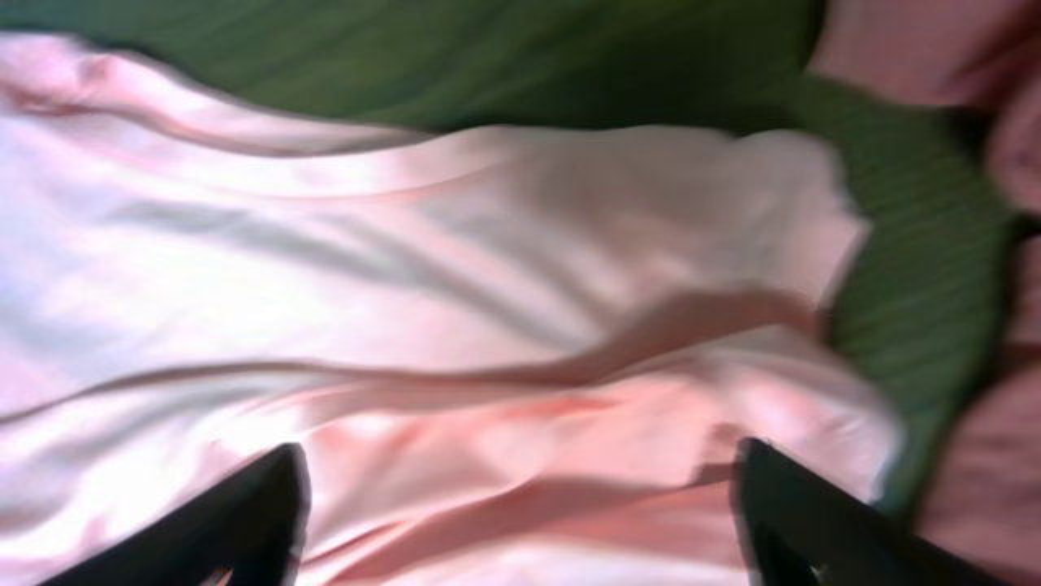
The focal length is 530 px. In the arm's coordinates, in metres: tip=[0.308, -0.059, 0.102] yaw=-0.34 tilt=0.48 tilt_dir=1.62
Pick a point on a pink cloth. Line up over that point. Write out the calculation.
Pink cloth: at (931, 51)
Spot straight below the gripper: (572, 386)
Error right in the picture ≈ 0.121 m
Error up in the picture ≈ 0.118 m
Picture right, in the arm's axes = (cos(yaw), sin(yaw)) = (cos(-0.34), sin(-0.34)) = (0.943, -0.333)
Picture up, in the arm's axes = (-sin(yaw), cos(yaw)) = (0.333, 0.943)
Move = error right * picture right + error up * picture up = 0.121 * (0.943, -0.333) + 0.118 * (0.333, 0.943) = (0.153, 0.071) m
Target = tip + move = (0.308, -0.059) + (0.153, 0.071) = (0.461, 0.012) m
Distance to move = sqrt(0.153^2 + 0.071^2) = 0.169 m
Lined up before the move (within 0.02 m)? 0.169 >= 0.02, so no
